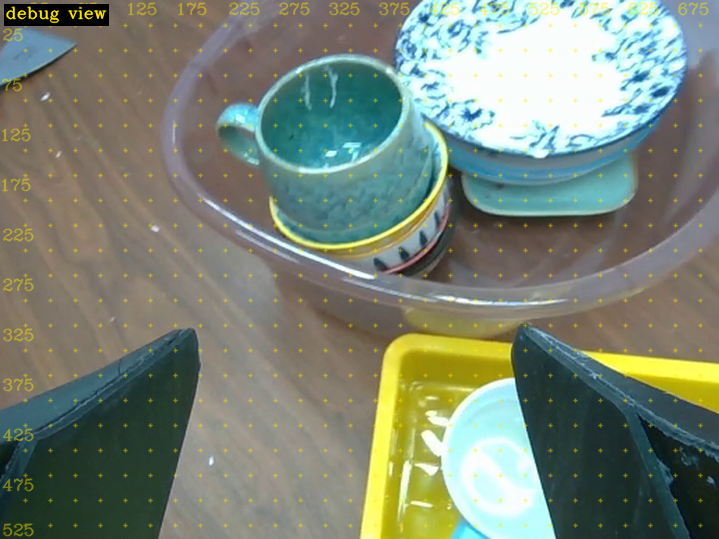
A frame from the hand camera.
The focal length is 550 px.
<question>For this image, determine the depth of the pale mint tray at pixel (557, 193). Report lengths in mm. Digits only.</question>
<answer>422</answer>
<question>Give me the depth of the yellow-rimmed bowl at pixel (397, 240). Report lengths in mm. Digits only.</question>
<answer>341</answer>
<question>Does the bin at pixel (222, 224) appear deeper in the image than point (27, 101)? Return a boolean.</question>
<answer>false</answer>
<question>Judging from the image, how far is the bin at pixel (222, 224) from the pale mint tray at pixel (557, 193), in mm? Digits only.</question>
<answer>261</answer>
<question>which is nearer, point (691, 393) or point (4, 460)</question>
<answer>point (4, 460)</answer>
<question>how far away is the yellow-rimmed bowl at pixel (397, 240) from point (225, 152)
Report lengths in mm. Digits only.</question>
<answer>136</answer>
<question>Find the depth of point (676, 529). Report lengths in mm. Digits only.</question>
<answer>72</answer>
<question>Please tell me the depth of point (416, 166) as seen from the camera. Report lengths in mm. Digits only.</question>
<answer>321</answer>
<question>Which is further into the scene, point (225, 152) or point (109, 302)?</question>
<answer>point (109, 302)</answer>
